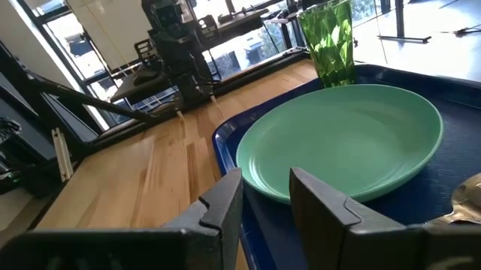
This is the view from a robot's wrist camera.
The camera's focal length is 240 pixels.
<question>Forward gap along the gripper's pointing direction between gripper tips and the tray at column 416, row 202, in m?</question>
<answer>0.101 m.</answer>
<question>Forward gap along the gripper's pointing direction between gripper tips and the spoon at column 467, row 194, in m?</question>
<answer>0.086 m.</answer>
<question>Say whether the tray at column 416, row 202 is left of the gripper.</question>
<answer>Nope</answer>
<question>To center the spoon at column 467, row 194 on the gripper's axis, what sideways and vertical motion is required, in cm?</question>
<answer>Go 18.5 cm right and 6.8 cm down.</answer>
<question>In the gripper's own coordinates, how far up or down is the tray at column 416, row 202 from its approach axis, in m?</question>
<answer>The gripper should go 0.088 m down.</answer>
